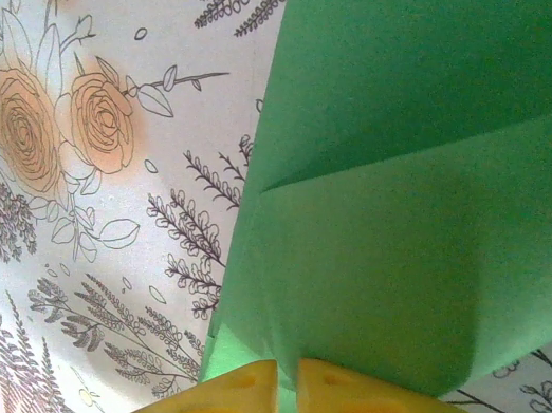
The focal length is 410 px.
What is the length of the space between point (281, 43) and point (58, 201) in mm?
96

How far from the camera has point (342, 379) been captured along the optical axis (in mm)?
77

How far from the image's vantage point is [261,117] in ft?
0.26

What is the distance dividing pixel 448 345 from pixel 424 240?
19mm

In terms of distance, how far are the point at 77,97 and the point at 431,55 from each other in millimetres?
92

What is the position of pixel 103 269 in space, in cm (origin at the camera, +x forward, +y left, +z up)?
(12.8, 5.4, -2.0)

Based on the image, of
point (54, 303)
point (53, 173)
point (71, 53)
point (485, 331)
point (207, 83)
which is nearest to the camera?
point (485, 331)

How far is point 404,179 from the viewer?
6.5 cm

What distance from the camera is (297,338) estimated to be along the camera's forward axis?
0.09m

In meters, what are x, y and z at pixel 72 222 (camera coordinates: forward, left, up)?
(0.131, 0.064, -0.005)

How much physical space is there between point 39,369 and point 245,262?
0.15 m

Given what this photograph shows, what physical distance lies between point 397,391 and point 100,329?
0.11m

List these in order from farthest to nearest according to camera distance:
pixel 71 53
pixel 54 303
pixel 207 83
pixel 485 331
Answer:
pixel 54 303 > pixel 71 53 > pixel 207 83 > pixel 485 331

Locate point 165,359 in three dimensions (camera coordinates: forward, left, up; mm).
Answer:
(122, 33, -46)

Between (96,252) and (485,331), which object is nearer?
(485,331)

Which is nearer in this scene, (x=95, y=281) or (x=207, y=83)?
(x=207, y=83)

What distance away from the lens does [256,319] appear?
0.09 metres

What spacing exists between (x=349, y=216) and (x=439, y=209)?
0.01 metres

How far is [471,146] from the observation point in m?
0.06

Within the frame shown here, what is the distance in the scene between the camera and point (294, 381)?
0.09m

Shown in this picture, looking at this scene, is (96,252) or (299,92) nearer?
(299,92)

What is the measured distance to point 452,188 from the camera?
6.1 centimetres

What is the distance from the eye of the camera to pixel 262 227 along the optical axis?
84mm
